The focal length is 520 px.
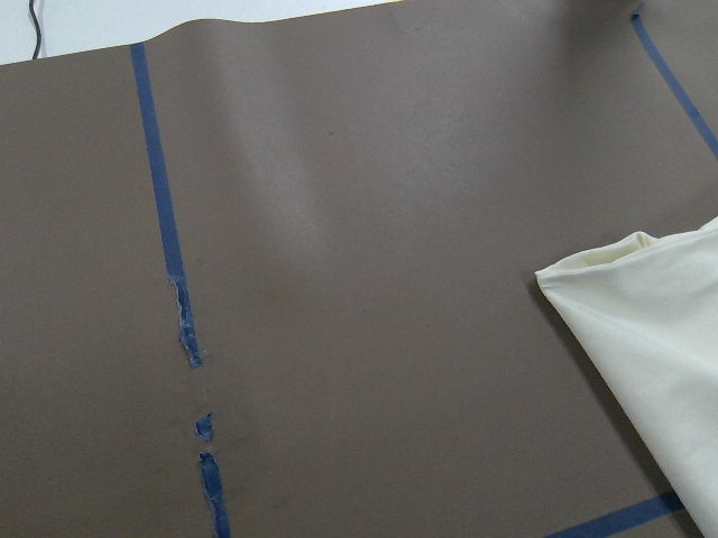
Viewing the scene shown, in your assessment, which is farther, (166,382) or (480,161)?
(480,161)

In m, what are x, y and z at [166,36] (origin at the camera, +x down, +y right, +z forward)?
(-0.181, -0.148, 0.400)

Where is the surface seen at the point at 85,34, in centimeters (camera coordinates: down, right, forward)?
(-24.4, -28.0, 53.2)

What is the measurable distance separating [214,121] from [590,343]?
29.1 centimetres

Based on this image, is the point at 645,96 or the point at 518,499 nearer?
the point at 518,499

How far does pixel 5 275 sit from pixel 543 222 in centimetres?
34.4

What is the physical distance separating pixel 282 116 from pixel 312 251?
0.111 m

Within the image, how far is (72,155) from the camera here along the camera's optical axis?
35.2 cm

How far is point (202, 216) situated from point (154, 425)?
132mm

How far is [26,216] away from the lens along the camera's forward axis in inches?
13.03

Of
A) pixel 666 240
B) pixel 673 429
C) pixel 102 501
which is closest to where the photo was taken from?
pixel 102 501

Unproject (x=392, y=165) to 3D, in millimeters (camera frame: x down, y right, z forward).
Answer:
(-75, 23, 365)

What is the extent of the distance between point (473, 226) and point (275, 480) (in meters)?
0.199

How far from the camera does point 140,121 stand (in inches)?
14.44

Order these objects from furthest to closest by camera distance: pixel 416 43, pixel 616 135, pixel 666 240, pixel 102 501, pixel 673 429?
pixel 416 43
pixel 616 135
pixel 666 240
pixel 673 429
pixel 102 501

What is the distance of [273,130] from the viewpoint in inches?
14.59

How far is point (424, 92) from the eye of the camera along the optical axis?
0.394 metres

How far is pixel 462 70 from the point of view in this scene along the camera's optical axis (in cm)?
40.5

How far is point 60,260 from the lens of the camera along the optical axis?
321 mm

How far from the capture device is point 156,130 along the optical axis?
36.4cm

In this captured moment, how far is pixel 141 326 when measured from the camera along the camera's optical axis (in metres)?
0.308

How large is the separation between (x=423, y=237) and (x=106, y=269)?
0.200 m

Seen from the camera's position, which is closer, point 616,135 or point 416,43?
point 616,135
